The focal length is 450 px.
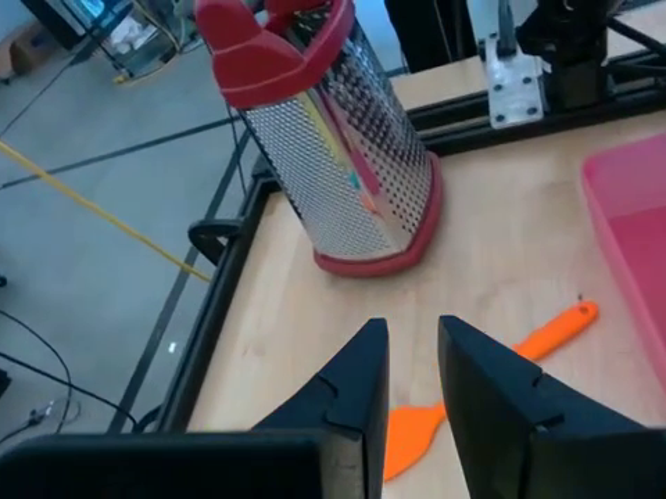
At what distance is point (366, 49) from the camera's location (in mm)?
339

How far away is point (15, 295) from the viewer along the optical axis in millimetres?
2591

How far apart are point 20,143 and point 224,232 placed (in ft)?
15.979

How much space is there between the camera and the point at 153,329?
188.6 cm

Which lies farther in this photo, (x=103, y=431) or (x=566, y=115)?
(x=103, y=431)

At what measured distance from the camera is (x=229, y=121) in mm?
2815

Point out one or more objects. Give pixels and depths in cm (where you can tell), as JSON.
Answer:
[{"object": "red-topped metal box grater", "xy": [333, 125], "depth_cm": 31.3}, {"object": "orange spatula", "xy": [527, 345]}]

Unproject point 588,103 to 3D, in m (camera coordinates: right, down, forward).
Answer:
(0.240, -0.137, 0.403)

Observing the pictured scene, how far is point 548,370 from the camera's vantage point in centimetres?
29.8

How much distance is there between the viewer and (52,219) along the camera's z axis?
3025 millimetres

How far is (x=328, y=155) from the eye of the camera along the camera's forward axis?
1.068 feet

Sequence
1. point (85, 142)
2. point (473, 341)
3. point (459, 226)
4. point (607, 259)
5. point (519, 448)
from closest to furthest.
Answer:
1. point (519, 448)
2. point (473, 341)
3. point (607, 259)
4. point (459, 226)
5. point (85, 142)

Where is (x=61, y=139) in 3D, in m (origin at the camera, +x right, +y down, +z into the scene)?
(-2.287, -0.934, 3.959)

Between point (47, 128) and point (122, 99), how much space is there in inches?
37.67

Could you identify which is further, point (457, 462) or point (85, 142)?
point (85, 142)

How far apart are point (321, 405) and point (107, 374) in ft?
6.707

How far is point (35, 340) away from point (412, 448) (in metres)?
2.433

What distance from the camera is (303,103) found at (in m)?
0.297
